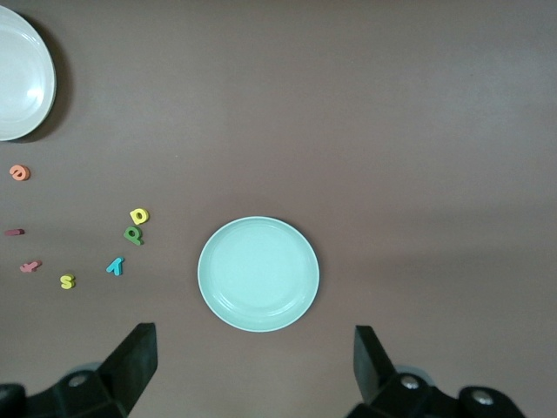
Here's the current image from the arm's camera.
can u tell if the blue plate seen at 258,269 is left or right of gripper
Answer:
left
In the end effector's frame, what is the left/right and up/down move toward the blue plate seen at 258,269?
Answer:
left: 2.4 centimetres, down: 8.6 centimetres
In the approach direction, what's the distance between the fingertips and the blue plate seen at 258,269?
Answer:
39.6 centimetres
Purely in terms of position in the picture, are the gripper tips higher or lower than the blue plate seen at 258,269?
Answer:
lower
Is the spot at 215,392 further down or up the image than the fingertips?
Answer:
down
